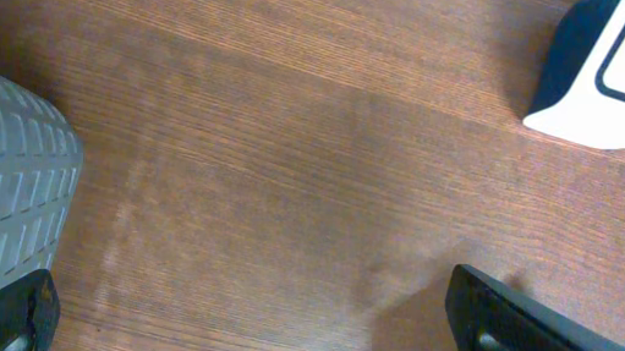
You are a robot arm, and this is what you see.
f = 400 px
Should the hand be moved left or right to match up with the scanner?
Right.
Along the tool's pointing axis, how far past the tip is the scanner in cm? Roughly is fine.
23 cm.
